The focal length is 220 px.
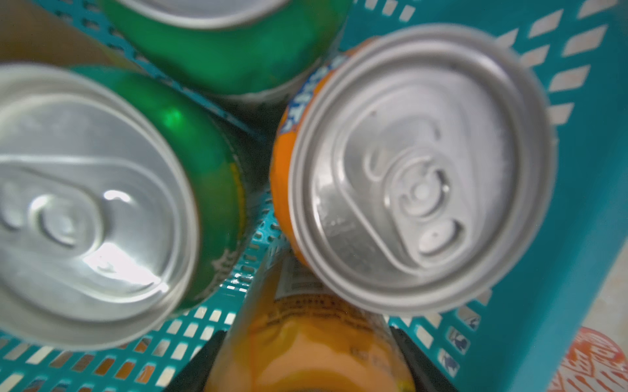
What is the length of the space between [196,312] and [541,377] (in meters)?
0.180

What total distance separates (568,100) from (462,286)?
77 mm

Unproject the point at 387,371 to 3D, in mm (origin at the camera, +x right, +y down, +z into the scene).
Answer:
(20, 39, 56)

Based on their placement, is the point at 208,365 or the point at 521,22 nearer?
the point at 208,365

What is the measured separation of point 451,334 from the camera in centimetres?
9.8

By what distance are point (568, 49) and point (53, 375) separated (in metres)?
0.258

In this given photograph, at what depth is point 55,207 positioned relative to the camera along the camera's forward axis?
0.145ft

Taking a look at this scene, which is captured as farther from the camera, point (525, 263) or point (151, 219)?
point (525, 263)

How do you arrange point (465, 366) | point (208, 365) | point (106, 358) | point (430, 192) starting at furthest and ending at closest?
point (106, 358)
point (465, 366)
point (208, 365)
point (430, 192)

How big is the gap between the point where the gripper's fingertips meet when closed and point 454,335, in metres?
0.063

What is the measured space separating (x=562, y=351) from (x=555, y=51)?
0.097 meters

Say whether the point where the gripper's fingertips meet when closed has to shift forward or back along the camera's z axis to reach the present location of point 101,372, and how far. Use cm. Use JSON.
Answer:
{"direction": "forward", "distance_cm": 2.1}

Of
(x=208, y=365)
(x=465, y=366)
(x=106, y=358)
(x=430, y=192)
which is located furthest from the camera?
(x=106, y=358)

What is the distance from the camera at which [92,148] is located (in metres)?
0.045

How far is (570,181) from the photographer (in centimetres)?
6.8

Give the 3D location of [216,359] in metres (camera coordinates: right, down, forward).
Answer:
(-0.027, 0.041, 0.064)

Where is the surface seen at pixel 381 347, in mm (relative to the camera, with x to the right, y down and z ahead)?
(19, 36, 60)

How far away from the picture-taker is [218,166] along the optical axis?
53 mm

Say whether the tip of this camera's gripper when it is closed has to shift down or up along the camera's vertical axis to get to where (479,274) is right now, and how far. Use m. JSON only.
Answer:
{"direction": "up", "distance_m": 0.037}

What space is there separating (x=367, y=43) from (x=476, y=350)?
0.347ft

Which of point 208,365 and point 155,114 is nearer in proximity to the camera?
point 155,114

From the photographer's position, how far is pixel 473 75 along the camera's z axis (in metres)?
0.043

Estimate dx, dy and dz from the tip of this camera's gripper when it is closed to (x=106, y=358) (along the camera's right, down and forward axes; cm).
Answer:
(-11.5, 2.8, 2.7)

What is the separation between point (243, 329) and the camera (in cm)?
6.4

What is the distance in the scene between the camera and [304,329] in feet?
0.186

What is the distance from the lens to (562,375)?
16.5 cm

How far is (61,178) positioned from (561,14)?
0.154m
